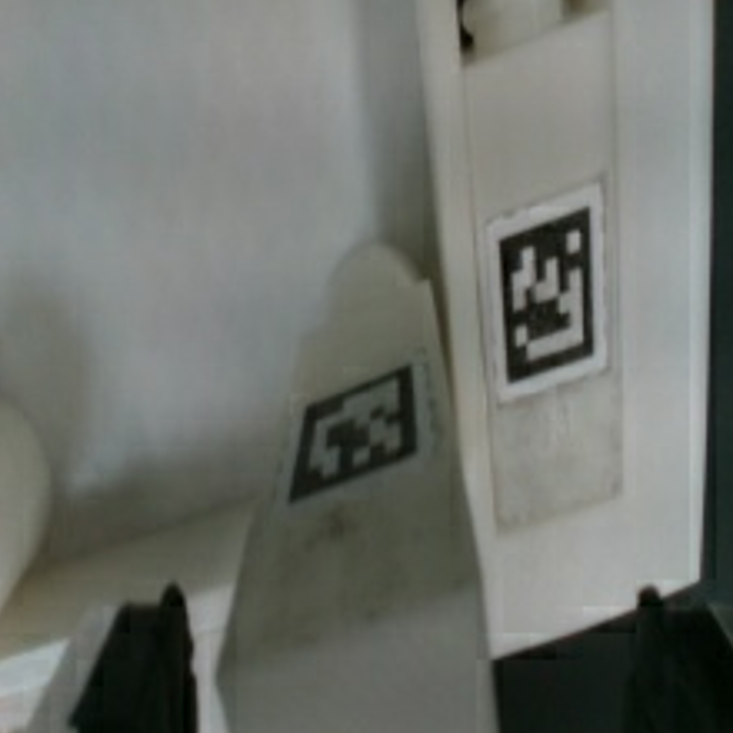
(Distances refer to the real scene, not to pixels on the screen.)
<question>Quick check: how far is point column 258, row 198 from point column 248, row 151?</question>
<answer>Just about 7 mm.</answer>
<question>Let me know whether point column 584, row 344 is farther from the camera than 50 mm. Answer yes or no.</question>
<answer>Yes.</answer>
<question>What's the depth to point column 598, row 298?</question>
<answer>Its depth is about 120 mm.</answer>
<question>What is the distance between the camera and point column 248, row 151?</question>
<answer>Maybe 138 mm.</answer>
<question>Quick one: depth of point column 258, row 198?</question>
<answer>Maybe 141 mm.</answer>
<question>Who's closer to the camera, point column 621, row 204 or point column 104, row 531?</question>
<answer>That's point column 621, row 204.</answer>
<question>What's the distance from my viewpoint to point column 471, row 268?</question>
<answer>Point column 471, row 268 sits about 119 mm away.</answer>
